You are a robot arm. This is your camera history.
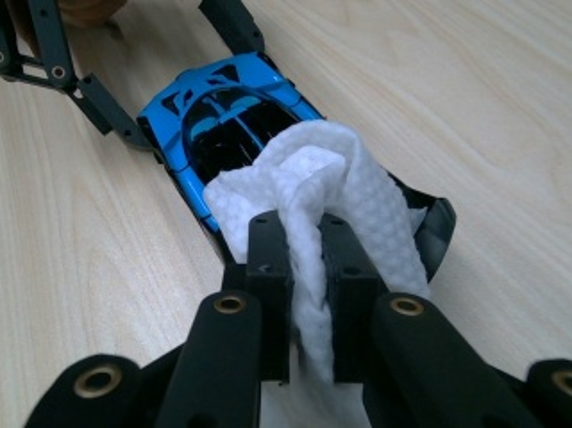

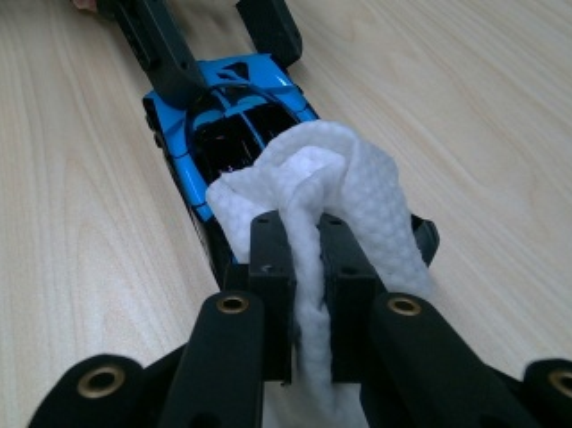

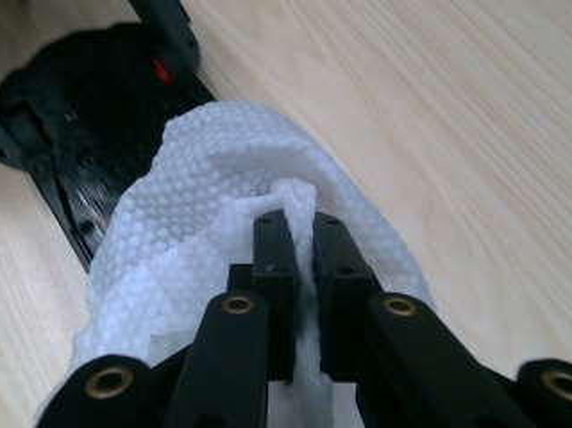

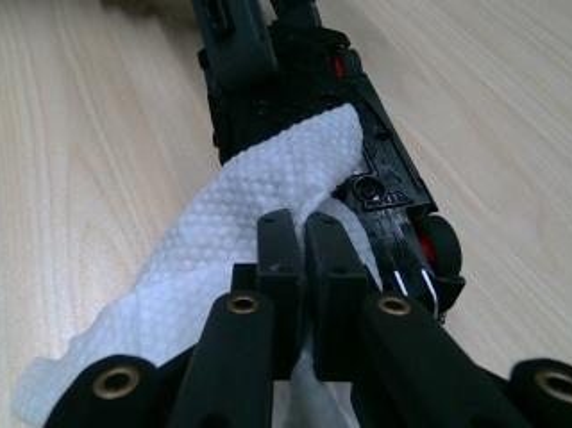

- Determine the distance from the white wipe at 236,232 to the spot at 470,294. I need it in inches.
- 4.0 inches
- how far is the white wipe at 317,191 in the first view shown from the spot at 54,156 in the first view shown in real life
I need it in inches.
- 6.6 inches
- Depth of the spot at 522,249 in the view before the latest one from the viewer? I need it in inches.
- 6.6 inches
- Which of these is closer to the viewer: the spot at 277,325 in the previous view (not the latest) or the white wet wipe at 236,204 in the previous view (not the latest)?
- the spot at 277,325 in the previous view (not the latest)
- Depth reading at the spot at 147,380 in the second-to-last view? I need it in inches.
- 2.1 inches
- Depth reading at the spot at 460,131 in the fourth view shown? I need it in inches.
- 8.0 inches
